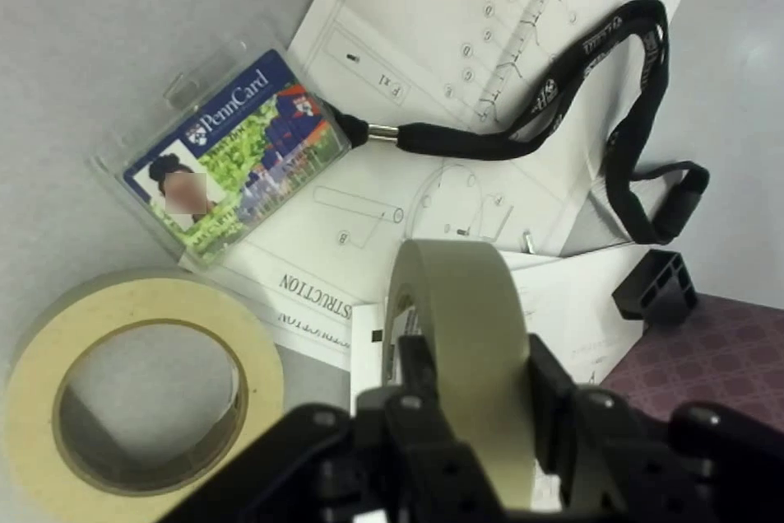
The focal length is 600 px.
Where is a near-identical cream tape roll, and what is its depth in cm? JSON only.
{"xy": [86, 497], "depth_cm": 26.1}
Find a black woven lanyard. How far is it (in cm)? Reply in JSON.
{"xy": [467, 141], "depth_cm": 32.0}
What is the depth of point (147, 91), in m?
0.26
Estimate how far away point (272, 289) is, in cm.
30.3
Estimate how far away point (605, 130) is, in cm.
38.5
